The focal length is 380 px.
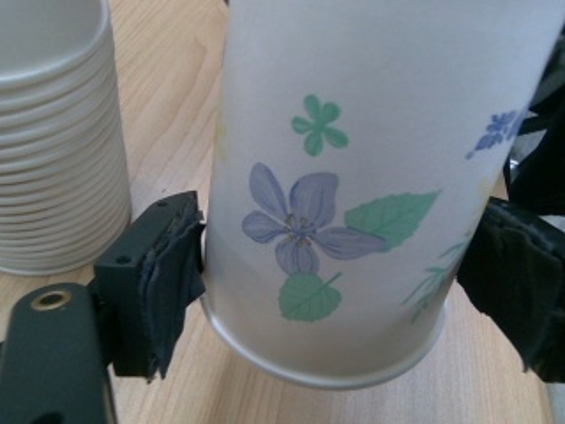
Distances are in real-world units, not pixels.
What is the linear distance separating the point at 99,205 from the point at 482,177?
142mm

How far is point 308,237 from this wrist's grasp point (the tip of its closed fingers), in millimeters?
43

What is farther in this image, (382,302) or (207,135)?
(207,135)

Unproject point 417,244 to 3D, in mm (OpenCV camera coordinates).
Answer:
(24, 6, 69)

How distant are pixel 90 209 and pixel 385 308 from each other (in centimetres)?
12.5

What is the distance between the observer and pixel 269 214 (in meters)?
0.070

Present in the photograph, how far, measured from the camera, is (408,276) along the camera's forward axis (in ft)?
0.240

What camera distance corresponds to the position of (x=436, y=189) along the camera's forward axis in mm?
63

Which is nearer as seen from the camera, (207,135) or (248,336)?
(248,336)

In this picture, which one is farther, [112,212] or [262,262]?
[112,212]

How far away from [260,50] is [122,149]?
0.393ft

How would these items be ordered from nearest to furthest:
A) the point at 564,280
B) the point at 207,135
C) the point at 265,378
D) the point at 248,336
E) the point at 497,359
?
the point at 564,280, the point at 248,336, the point at 265,378, the point at 497,359, the point at 207,135

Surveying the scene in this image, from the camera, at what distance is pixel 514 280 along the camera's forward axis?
76 millimetres

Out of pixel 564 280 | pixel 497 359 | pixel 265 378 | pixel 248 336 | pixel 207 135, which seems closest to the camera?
pixel 564 280

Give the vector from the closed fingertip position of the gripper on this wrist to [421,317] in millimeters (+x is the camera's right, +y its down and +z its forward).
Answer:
(18, 21, -28)

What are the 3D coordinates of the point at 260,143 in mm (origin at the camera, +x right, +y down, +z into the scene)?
(-4, -11, 64)

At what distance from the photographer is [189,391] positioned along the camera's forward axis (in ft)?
0.511

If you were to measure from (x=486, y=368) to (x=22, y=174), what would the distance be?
8.67 inches

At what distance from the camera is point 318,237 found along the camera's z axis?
0.224 ft

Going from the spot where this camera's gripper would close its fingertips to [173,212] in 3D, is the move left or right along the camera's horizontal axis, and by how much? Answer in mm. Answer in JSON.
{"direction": "left", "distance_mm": 37}

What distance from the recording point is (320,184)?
0.063 metres

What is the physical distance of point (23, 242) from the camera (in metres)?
0.146

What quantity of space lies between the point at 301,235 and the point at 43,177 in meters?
0.098

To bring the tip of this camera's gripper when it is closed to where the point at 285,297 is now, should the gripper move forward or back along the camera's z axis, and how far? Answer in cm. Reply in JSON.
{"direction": "back", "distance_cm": 3.4}

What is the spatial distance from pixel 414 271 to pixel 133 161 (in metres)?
0.181

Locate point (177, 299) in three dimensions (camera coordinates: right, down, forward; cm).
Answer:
(-2.2, 1.9, 8.2)

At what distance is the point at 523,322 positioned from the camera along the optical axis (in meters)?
0.074
